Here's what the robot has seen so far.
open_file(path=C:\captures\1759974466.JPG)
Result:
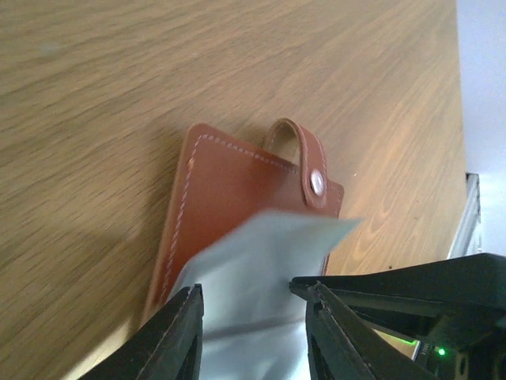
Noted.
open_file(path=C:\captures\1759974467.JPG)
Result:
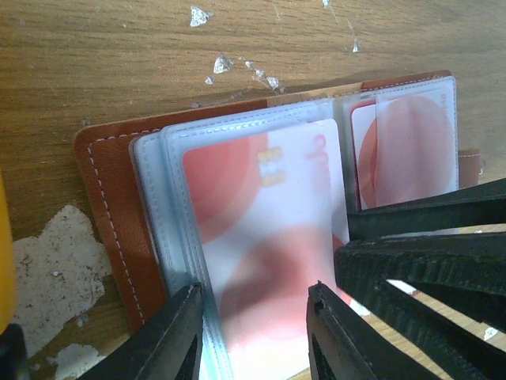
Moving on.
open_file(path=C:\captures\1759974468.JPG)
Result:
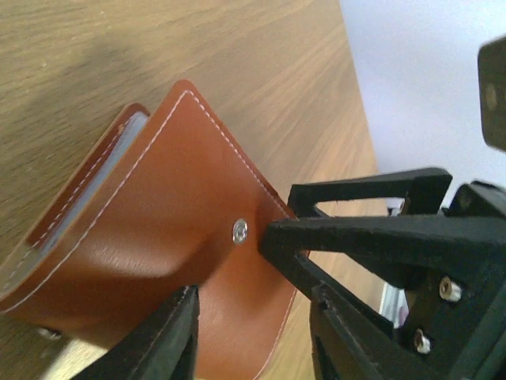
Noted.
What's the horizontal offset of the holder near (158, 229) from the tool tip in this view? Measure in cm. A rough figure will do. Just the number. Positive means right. -3
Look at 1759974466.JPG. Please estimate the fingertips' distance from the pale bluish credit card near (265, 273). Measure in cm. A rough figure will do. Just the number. 4
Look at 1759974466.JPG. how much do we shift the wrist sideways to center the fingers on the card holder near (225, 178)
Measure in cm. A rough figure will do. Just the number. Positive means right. -1
